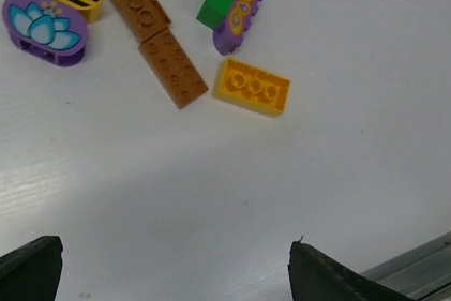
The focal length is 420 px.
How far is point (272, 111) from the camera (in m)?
0.380
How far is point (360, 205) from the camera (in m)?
0.425
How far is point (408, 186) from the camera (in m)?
0.442
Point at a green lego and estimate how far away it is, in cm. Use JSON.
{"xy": [216, 5], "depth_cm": 34.9}
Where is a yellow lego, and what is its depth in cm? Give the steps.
Pixel: (245, 86)
Endpoints: (245, 107), (259, 69)
Span in pixels = √((259 - 245)² + (107 - 69)²) = 40 px
Real span ≈ 3.6 cm
Distance = focal length · real span / span in pixels = 420 · 3.6 / 40 = 37.8 cm
